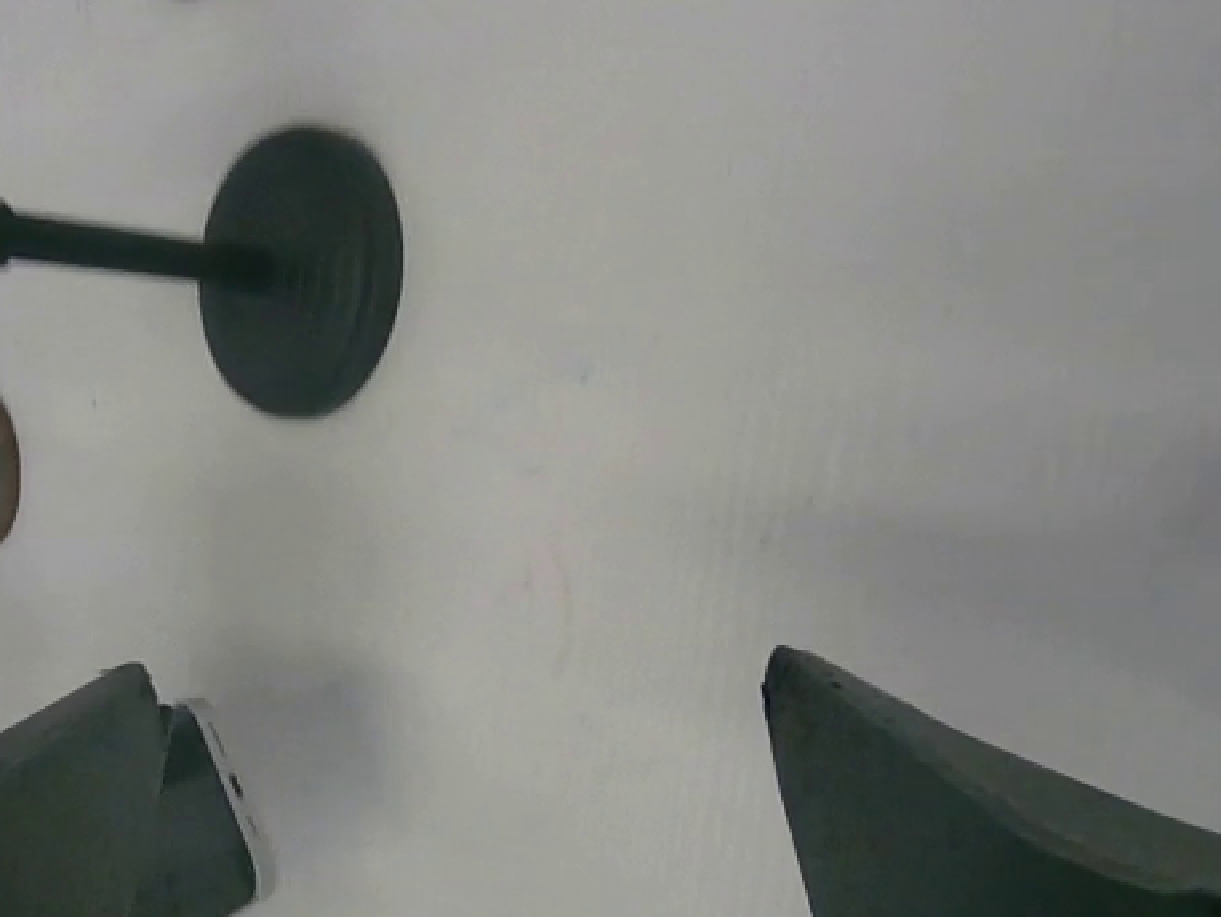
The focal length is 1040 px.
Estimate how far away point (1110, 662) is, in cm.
22.4
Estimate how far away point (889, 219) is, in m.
0.252
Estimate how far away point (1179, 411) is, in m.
0.213
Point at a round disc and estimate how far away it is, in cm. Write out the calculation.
Pixel: (297, 345)
Edge pixels: (301, 129), (301, 414)
Size in pixels = 414 - 129 = 285 px
Actual size ≈ 10.7 cm
Depth = focal length × actual size / size in pixels = 1040 × 10.7 / 285 = 39.0 cm
